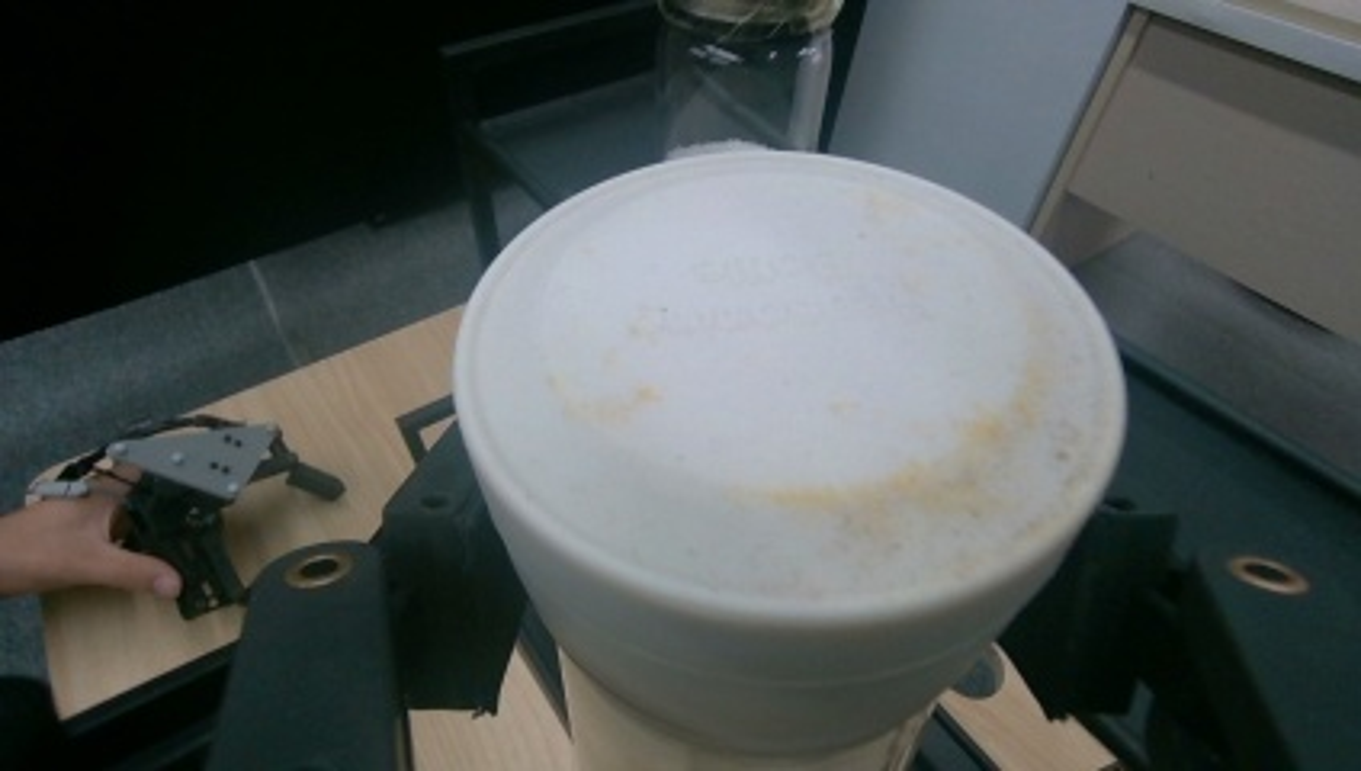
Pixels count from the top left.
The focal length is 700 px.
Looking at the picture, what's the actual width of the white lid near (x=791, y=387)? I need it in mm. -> 61 mm
